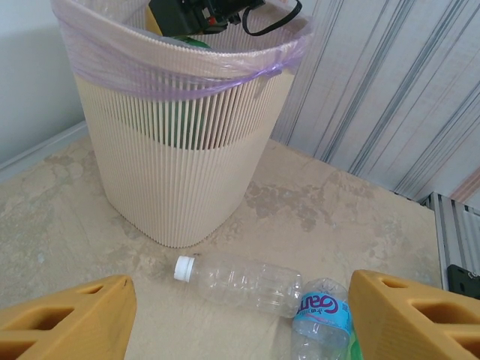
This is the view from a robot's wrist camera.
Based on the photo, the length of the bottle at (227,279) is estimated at 16.1cm.
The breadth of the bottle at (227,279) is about 5.9cm.
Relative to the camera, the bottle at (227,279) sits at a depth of 36.8cm.
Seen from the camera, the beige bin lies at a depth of 30.2cm.
